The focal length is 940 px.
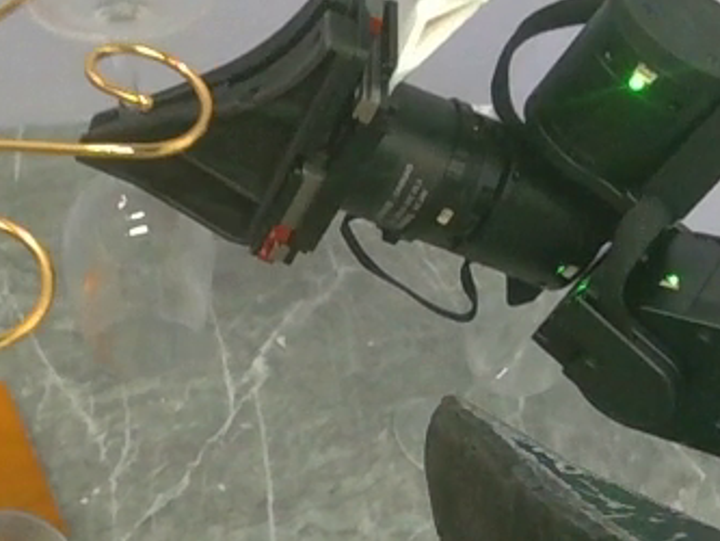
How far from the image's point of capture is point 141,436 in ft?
2.007

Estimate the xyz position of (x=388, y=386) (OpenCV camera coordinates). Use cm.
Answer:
(1.9, 8.9, 73.1)

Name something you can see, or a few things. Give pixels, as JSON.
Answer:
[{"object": "glass bowl", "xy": [135, 262]}]

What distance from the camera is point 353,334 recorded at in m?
0.750

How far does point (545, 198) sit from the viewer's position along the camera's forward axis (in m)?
0.374

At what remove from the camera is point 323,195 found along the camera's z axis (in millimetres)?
360

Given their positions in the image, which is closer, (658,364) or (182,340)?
(658,364)

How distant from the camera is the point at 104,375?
630 millimetres

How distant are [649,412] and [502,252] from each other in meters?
0.080

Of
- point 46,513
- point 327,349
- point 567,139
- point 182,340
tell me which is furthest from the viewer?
point 327,349

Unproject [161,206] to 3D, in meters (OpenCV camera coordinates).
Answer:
(-0.088, -0.028, 0.404)

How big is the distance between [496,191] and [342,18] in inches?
3.49

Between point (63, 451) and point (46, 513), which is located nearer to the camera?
point (46, 513)

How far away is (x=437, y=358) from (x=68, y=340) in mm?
298

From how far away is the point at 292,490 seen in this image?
0.632m

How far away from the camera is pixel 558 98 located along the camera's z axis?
350mm

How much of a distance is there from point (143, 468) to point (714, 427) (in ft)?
1.183

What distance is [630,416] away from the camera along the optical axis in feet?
1.225
